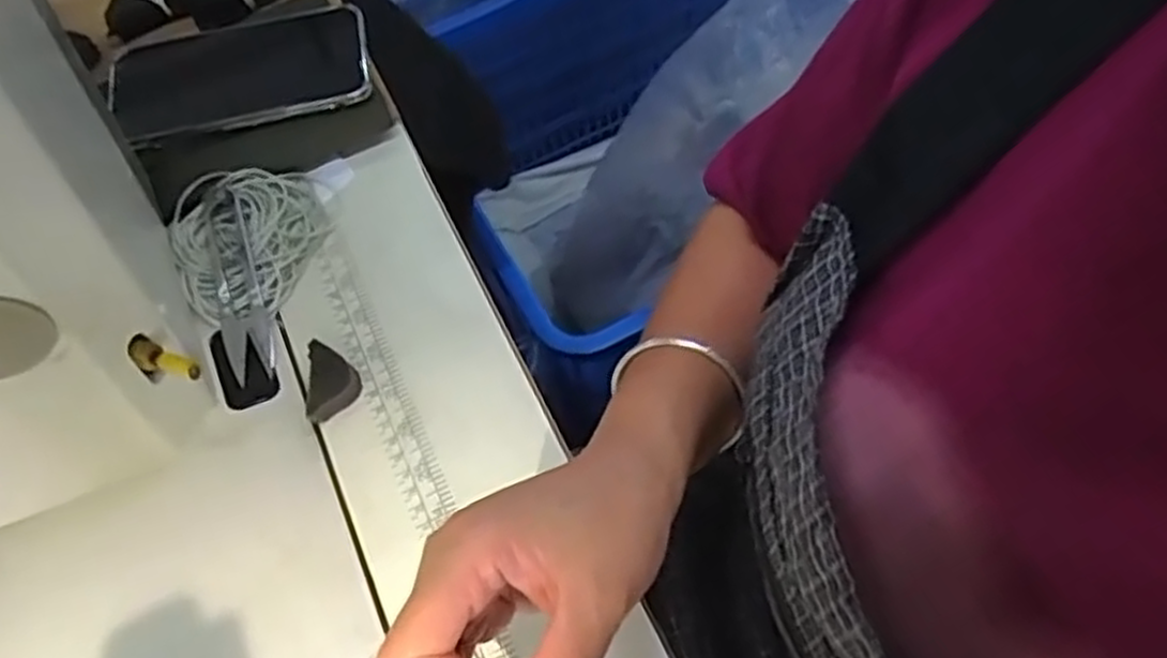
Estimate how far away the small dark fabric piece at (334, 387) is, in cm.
42.5
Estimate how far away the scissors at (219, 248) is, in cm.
45.5
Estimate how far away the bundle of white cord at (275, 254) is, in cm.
46.9
